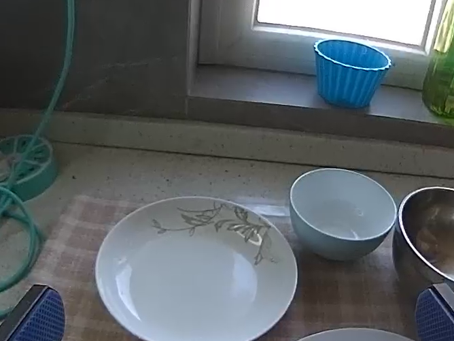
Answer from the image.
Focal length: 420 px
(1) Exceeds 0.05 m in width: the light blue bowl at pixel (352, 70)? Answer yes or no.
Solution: yes
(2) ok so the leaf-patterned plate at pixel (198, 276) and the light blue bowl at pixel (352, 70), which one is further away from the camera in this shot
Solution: the light blue bowl
